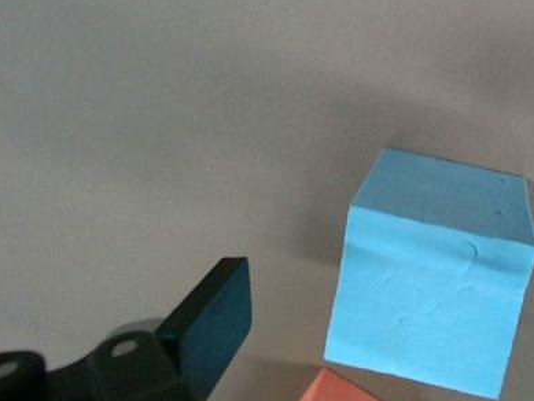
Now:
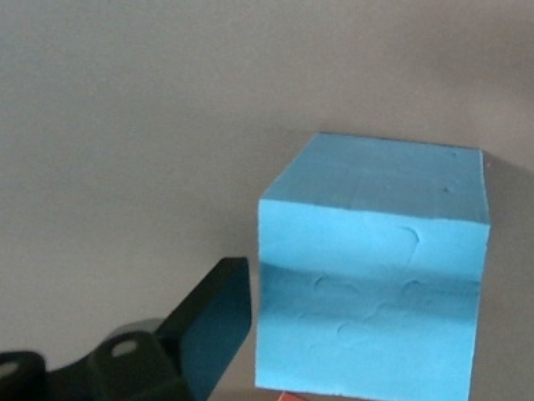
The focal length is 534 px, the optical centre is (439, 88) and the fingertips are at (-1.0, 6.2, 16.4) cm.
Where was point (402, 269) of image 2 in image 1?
[460, 276]
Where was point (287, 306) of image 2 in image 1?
[360, 297]
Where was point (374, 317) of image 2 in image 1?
[431, 313]
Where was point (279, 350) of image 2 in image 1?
[348, 332]
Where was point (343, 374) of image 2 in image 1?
[399, 357]
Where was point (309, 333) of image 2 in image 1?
[375, 320]
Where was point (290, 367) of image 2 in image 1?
[355, 346]
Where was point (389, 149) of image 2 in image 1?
[448, 169]
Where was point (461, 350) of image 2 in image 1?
[500, 349]
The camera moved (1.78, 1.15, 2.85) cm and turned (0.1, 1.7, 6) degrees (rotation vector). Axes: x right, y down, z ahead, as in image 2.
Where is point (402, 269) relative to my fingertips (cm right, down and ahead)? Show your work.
Same point in image 1: (460, 276)
Lens distortion: small
With the camera's turn undone = (460, 276) rotated by (-0.1, -1.7, -6) degrees = (464, 274)
Shift in x = 464 - 402 = 62 px
Pixels from centre = 464 - 439 = 25 px
Depth = (focal length × move right - pixels from centre × move ahead) / shift = (534 × 1.78 - 25 × 2.85) / 62 = (950.52 - 71.25) / 62 = 879.27 / 62 = 14.2 cm
Right of the camera = (x - centre x) × depth / focal length = (402 - 439) × 14.2 / 534 = -1.0 cm
Down from the camera = (y - centre y) × depth / focal length = (269 - 88) × 14.2 / 534 = 4.8 cm
From the fingertips = (right, down, depth) - fingertips = (-1.0, 4.8, 14.2) - (-1.0, 6.2, 16.4) = (0.0, -1.4, -2.2) cm
Between the fingers? maybe
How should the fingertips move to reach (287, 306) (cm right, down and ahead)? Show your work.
Same point in image 1: (360, 297)
Lens distortion: small
With the camera's turn undone = (360, 297) rotated by (-0.1, -1.7, -6) degrees = (366, 307)
Shift in x = 366 - 287 = 79 px
Pixels from centre = 366 - 439 = -73 px
Depth = (focal length × move right - pixels from centre × move ahead) / shift = (534 × 1.78 - (-73) × 2.85) / 79 = (950.52 - (-208.05)) / 79 = 1158.57 / 79 = 14.7 cm
Right of the camera = (x - centre x) × depth / focal length = (287 - 439) × 14.7 / 534 = -4.2 cm
Down from the camera = (y - centre y) × depth / focal length = (306 - 88) × 14.7 / 534 = 6.0 cm
From the fingertips = (right, down, depth) - fingertips = (-4.2, 6.0, 14.7) - (-1.0, 6.2, 16.4) = (-3.2, -0.2, -1.7) cm
Between the fingers? maybe
